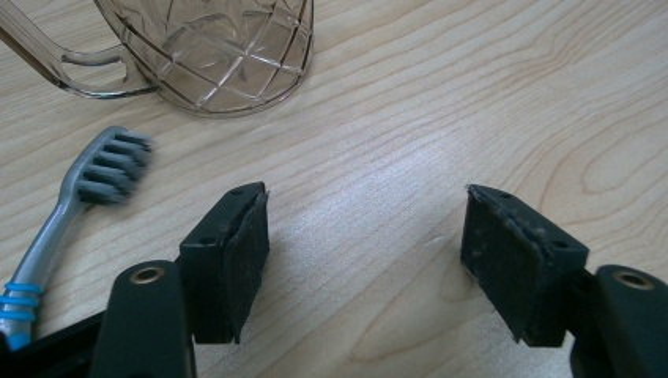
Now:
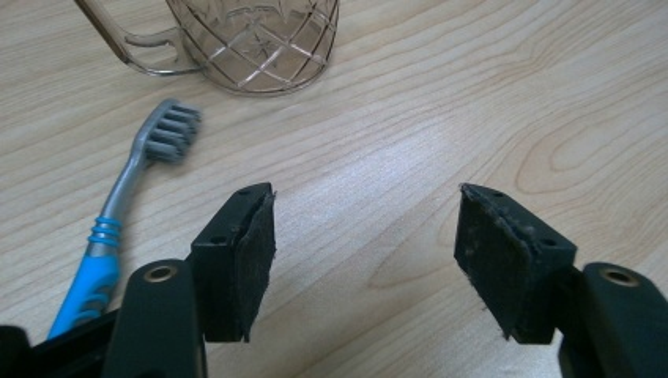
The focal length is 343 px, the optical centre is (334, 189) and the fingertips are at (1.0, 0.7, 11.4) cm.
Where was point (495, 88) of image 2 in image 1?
[509, 92]
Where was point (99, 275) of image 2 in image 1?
out of view
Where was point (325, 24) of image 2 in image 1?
[294, 28]
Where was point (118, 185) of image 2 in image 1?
[39, 239]
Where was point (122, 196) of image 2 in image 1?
[43, 252]
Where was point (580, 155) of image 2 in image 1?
[621, 171]
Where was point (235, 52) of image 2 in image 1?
[185, 68]
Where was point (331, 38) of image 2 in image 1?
[306, 44]
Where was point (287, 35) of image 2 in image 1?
[246, 45]
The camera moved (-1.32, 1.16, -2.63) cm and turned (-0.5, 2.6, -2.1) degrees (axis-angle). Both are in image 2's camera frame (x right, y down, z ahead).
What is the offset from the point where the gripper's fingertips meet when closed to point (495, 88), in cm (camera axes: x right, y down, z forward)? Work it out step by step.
Match in image 1: (509, 92)
Lens distortion: small
With the camera's turn undone = (509, 92) rotated by (0.5, -2.6, 2.1) degrees = (494, 97)
Shift in y = 97 − 88 = 9 px, too small to triangulate
Estimated depth ≈ 17.1 cm
Right of the camera = (x − centre x) × depth / focal length = (495 − 334) × 17.1 / 343 = 8.0 cm
Down from the camera = (y − centre y) × depth / focal length = (88 − 189) × 17.1 / 343 = -5.0 cm
From the fingertips = (right, down, depth) − fingertips = (8.0, -5.0, 17.1) − (1.0, 0.7, 11.4) = (7.0, -5.7, 5.7) cm
Would the fingertips close on that exact spot? no
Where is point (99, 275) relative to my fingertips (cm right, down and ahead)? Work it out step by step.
Match in image 1: out of view, so can't triangulate
Estimated depth ≈ 10.3 cm
Right of the camera = (x − centre x) × depth / focal length = (99 − 334) × 10.3 / 343 = -7.1 cm
Down from the camera = (y − centre y) × depth / focal length = (275 − 189) × 10.3 / 343 = 2.6 cm
From the fingertips = (right, down, depth) − fingertips = (-7.1, 2.6, 10.3) − (1.0, 0.7, 11.4) = (-8.1, 1.9, -1.1) cm
Would the fingertips close on that exact spot? no
